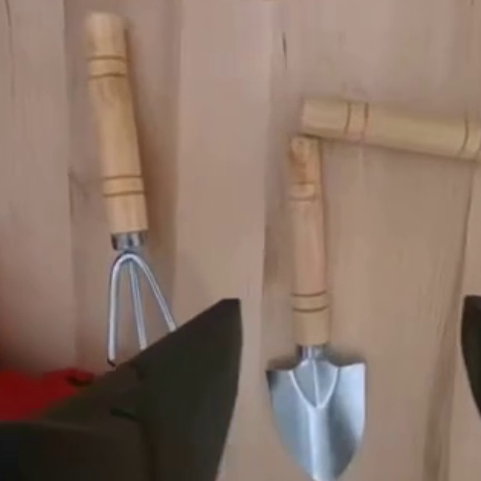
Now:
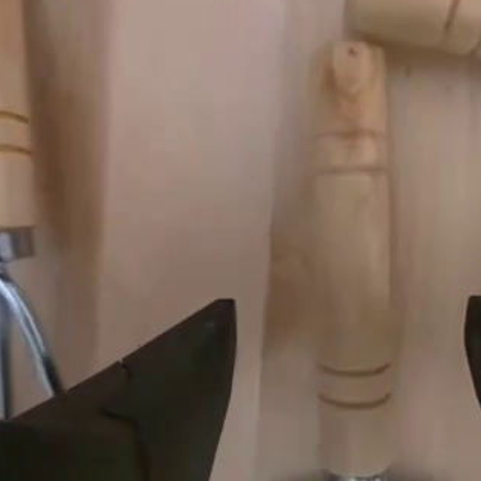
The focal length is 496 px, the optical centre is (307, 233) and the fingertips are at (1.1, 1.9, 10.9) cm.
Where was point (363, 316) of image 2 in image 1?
[310, 268]
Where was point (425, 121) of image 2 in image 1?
[342, 171]
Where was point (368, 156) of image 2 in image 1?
[310, 192]
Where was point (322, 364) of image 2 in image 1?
[291, 291]
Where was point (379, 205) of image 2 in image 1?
[316, 215]
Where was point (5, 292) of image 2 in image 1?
[137, 261]
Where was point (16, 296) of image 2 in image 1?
[143, 264]
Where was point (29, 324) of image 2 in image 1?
[151, 276]
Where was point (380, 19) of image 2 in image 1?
[313, 129]
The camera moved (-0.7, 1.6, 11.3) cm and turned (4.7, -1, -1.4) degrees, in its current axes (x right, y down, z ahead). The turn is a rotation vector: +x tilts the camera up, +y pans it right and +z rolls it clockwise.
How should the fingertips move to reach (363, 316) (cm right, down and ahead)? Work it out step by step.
Same point in image 1: (310, 268)
Lens distortion: too large to triangulate
Depth: about 10.9 cm
Right of the camera = (x - centre x) * depth / focal length = (363 - 307) * 10.9 / 496 = 1.2 cm
Down from the camera = (y - centre y) * depth / focal length = (316 - 233) * 10.9 / 496 = 1.8 cm
Offset = (right, down, depth) - fingertips = (1.2, 1.8, 10.9) - (1.1, 1.9, 10.9) = (0.1, -0.1, 0.0) cm
Between the fingers? yes
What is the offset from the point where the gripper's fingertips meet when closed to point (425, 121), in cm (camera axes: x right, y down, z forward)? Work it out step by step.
Same point in image 1: (342, 171)
Lens distortion: small
Without the rotation = (342, 171) rotated by (-4.7, 1, 1.4) degrees = (351, 213)
Disparity in y = 213 - 121 = 92 px
Pixels from centre = 213 - 233 = -20 px
Depth = (focal length * move down - pixels from centre * move ahead) / disparity = (496 * 1.6 - (-20) * 11.3) / 92 = (793.6 - (-226)) / 92 = 1019.6 / 92 = 11.1 cm
Right of the camera = (x - centre x) * depth / focal length = (425 - 307) * 11.1 / 496 = 2.6 cm
Down from the camera = (y - centre y) * depth / focal length = (121 - 233) * 11.1 / 496 = -2.5 cm
Offset = (right, down, depth) - fingertips = (2.6, -2.5, 11.1) - (1.1, 1.9, 10.9) = (1.5, -4.4, 0.2) cm
Between the fingers? no
